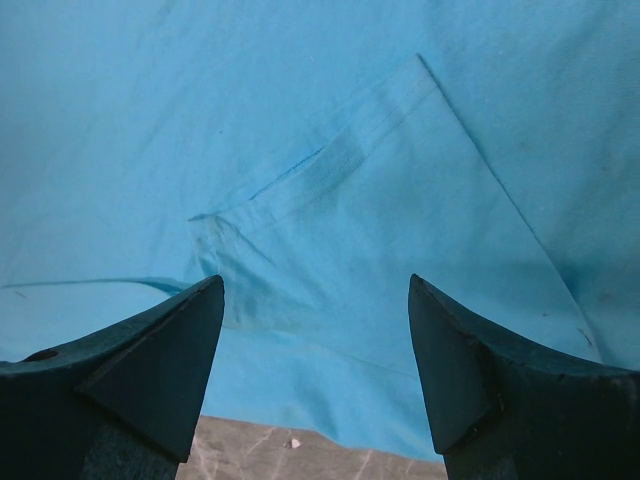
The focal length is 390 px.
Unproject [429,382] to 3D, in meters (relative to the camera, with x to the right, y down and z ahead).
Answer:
(0.030, 0.043, 0.116)

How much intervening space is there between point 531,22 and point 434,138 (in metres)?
0.063

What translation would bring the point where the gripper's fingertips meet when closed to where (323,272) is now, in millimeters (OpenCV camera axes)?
(3, 2, 81)

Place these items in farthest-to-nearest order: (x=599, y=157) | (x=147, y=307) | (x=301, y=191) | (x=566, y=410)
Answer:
(x=147, y=307) → (x=301, y=191) → (x=599, y=157) → (x=566, y=410)

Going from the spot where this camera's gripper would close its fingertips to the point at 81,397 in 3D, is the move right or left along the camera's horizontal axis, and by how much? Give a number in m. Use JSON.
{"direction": "left", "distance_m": 0.036}

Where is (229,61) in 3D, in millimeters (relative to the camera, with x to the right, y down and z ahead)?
(-56, -101, 224)

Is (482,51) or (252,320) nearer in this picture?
(482,51)

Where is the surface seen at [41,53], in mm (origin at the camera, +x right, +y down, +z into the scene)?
(-200, -129, 271)

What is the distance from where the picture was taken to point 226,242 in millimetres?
249

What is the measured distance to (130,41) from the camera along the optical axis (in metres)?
0.244

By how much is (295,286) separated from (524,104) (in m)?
0.154

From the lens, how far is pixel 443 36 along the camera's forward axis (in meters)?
0.184

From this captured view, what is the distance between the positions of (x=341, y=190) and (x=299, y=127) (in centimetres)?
4.2

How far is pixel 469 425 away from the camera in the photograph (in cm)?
8.3

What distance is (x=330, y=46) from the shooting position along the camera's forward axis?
202 mm

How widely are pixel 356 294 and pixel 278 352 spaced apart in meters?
0.068

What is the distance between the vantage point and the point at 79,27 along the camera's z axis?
0.256m

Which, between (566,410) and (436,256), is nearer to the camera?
(566,410)

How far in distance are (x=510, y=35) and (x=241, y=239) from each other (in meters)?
0.178

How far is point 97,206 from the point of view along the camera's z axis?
28.1 centimetres

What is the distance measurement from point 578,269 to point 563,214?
0.089 feet

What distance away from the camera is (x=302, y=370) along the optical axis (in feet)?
0.804

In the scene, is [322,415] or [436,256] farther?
[322,415]

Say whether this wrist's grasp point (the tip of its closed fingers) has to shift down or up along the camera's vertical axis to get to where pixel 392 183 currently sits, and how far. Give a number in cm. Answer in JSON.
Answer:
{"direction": "up", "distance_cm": 4.7}

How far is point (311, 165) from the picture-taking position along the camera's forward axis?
218 mm

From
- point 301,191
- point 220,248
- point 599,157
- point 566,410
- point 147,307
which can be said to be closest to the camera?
point 566,410

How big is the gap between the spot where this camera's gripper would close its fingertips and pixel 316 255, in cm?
8.0
